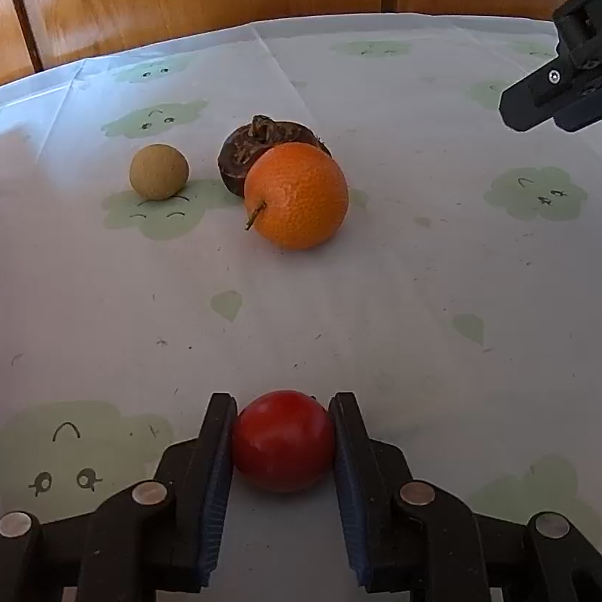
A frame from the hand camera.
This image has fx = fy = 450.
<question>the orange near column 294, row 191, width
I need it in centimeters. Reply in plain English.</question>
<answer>Just about 3.8 cm.</answer>
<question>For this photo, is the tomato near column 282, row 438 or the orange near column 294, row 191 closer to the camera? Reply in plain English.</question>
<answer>Should be the tomato.</answer>
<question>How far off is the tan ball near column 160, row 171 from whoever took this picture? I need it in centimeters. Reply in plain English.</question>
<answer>Maybe 19.1 cm.</answer>
